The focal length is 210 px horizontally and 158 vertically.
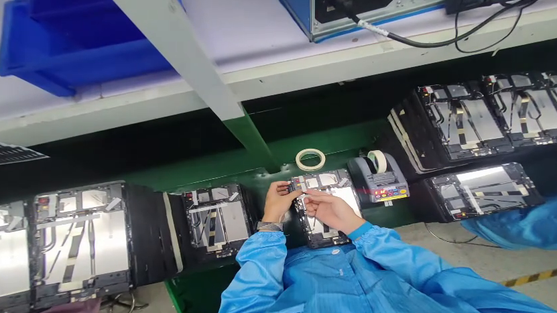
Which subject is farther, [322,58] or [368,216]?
[368,216]

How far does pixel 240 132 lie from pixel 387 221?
22.67 inches

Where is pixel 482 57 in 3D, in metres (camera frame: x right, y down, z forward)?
(0.908, -0.573, 0.952)

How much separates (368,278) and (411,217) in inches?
17.92

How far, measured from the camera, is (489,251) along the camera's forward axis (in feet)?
3.535

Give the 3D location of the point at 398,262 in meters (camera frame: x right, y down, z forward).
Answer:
(0.212, 0.247, 0.311)

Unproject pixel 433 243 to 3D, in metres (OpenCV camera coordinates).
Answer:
(1.001, 0.728, 1.131)

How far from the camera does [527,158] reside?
0.631 metres

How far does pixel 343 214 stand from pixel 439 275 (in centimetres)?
20.9

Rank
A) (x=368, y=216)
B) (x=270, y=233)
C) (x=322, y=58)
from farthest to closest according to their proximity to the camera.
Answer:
(x=368, y=216)
(x=270, y=233)
(x=322, y=58)

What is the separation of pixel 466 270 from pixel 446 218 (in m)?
0.203

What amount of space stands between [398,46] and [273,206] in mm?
432

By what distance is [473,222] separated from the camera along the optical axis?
82.5 cm

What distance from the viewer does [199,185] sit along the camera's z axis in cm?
78.0

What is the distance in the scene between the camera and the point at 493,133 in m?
0.425

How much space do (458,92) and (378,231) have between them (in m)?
0.458

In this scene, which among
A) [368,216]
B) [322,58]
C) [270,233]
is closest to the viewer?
[322,58]

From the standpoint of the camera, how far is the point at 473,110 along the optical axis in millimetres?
458

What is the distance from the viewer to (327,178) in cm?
53.2

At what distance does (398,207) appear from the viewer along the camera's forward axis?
2.051 ft

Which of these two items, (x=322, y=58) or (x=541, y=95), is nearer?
(x=322, y=58)

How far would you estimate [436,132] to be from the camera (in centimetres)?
43.8
